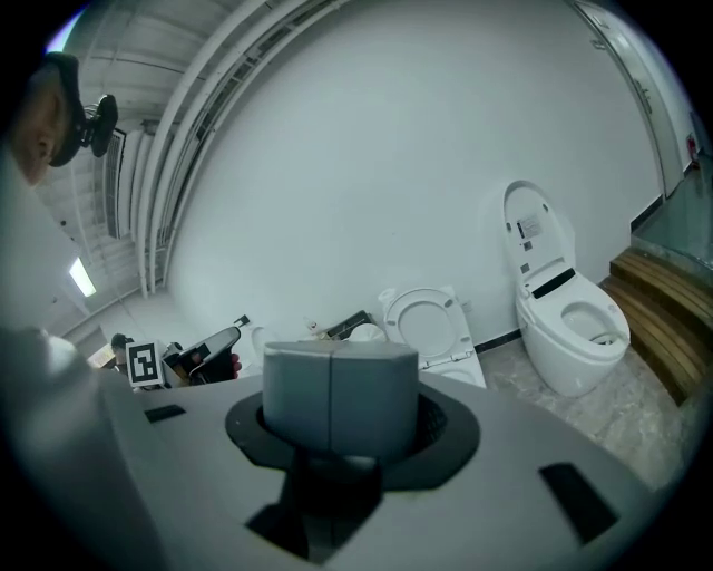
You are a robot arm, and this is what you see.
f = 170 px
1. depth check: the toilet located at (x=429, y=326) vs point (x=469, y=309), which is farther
point (x=469, y=309)
